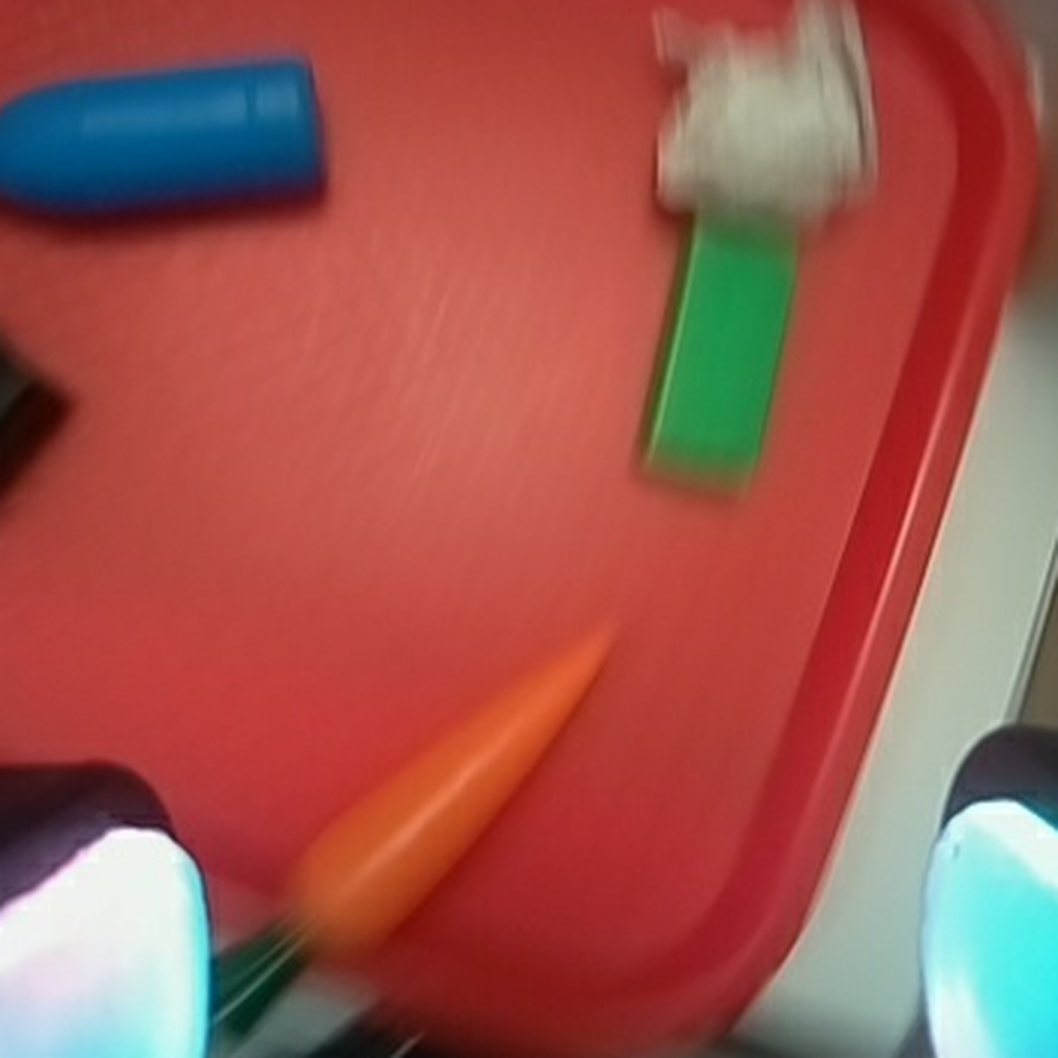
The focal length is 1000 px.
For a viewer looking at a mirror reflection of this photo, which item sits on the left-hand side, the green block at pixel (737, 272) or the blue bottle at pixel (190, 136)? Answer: The green block
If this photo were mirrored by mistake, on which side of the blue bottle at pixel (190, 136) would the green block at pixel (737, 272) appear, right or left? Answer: Left
